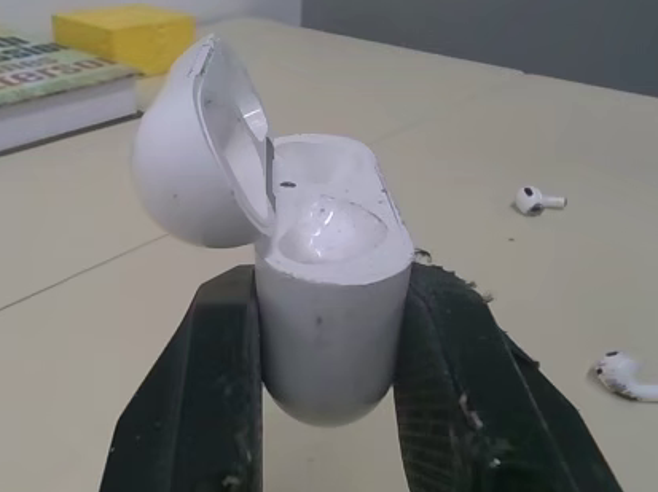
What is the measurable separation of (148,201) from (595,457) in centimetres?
5.9

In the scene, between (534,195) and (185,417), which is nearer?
(185,417)

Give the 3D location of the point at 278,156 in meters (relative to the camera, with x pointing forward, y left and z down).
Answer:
(0.098, 0.008, -0.014)

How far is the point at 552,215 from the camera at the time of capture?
0.36m

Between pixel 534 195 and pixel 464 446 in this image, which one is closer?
pixel 464 446

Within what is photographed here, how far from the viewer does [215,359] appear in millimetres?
68

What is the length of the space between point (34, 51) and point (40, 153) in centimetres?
14.9

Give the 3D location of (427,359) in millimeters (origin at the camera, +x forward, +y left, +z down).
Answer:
(74, -11, 13)

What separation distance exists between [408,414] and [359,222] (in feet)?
0.08

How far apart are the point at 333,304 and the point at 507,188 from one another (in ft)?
1.08

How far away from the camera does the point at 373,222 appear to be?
0.277ft

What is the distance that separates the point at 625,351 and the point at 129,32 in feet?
1.59

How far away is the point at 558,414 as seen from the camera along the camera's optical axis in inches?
2.63

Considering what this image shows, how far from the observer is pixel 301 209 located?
8.5cm

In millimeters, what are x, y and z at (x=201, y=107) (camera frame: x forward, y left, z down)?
(77, 16, -17)

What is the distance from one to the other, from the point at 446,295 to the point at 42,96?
0.41m

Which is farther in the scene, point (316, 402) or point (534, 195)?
point (534, 195)

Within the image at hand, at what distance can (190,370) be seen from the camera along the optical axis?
2.64 inches

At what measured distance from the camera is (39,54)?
491 mm

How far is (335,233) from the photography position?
0.08 metres

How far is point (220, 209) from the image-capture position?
7.8cm
